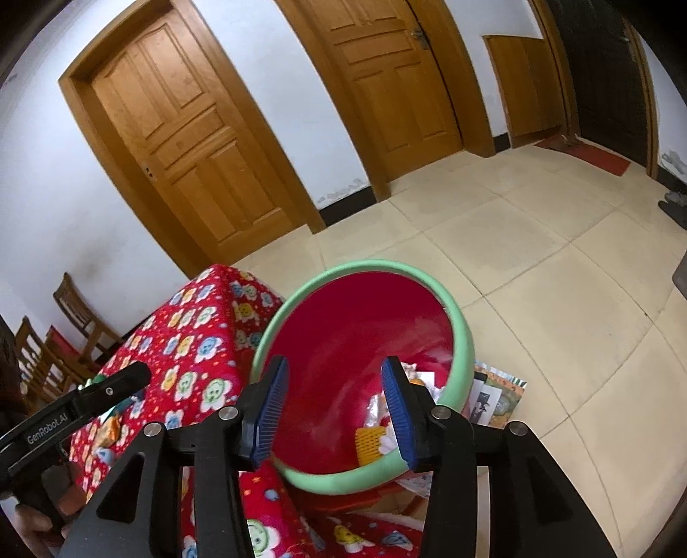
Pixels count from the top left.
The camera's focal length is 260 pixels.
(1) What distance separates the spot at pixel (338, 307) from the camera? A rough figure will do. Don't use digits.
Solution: thirty-five centimetres
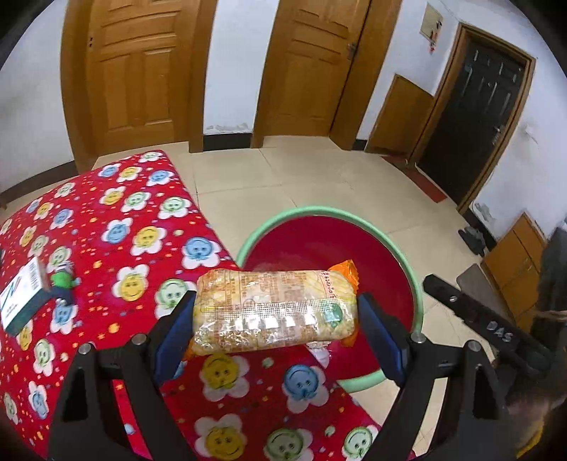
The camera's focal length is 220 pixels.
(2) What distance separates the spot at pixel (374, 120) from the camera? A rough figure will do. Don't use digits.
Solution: one hundred seventy-one centimetres
